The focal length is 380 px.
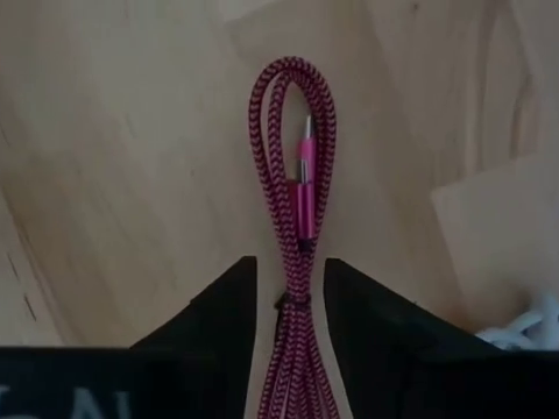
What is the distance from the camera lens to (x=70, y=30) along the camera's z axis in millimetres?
122

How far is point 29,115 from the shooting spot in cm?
12.4

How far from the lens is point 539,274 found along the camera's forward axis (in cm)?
14.3

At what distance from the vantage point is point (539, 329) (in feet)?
0.416

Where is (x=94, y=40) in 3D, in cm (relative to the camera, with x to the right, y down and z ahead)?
(-6.2, -5.7, 12.3)

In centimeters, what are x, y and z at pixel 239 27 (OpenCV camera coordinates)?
(-1.4, -6.1, 12.6)

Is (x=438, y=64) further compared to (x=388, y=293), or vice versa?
(x=438, y=64)

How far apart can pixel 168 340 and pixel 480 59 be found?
0.136 meters

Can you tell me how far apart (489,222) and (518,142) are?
0.030 meters

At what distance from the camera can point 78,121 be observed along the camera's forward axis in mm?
125

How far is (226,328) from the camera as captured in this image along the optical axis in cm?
6.5

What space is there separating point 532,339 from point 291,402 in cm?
8.3

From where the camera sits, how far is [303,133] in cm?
12.8

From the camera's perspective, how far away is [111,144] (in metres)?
0.127

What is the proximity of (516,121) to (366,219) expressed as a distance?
0.208 ft

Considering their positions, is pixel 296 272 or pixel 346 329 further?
pixel 296 272

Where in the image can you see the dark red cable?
(297,187)
